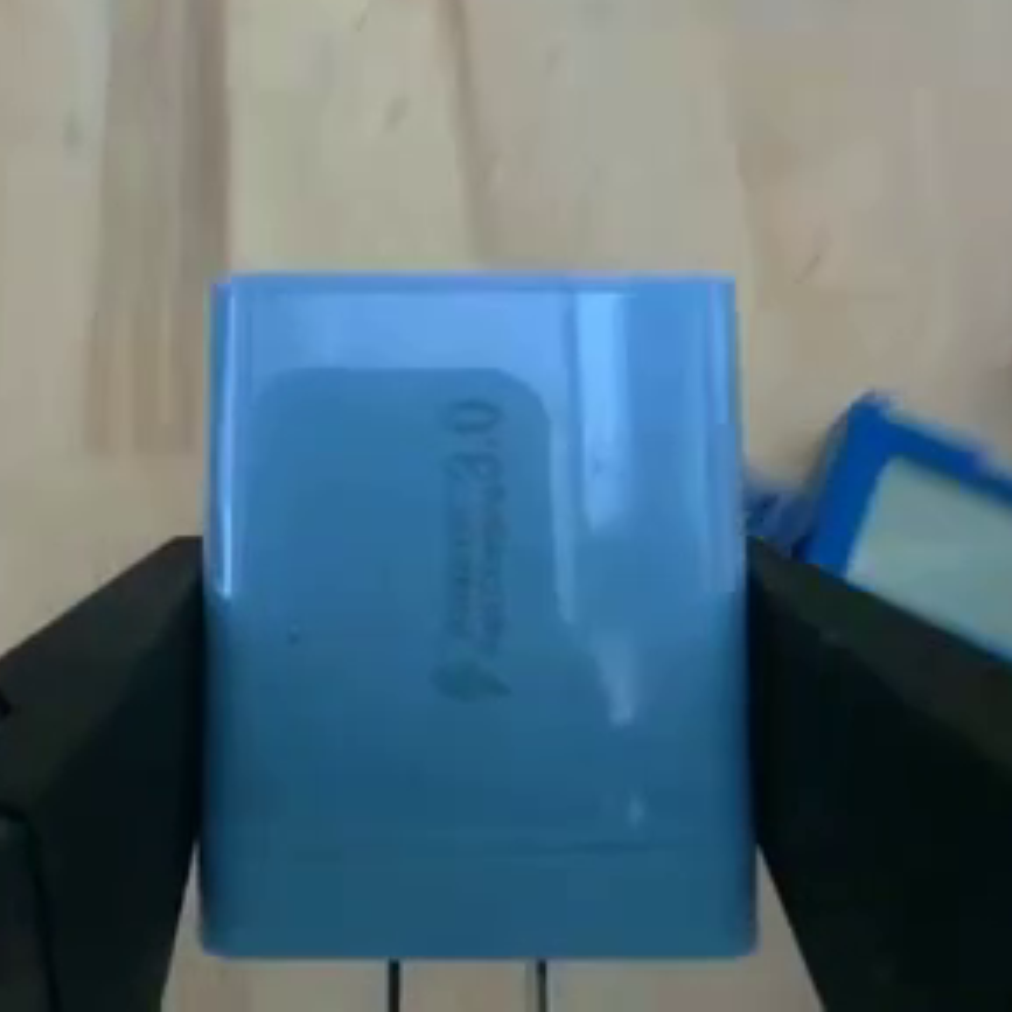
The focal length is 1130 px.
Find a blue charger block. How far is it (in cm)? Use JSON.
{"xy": [477, 551], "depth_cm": 8.8}
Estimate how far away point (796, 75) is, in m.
0.210
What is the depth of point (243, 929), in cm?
8.6
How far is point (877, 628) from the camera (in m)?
0.081
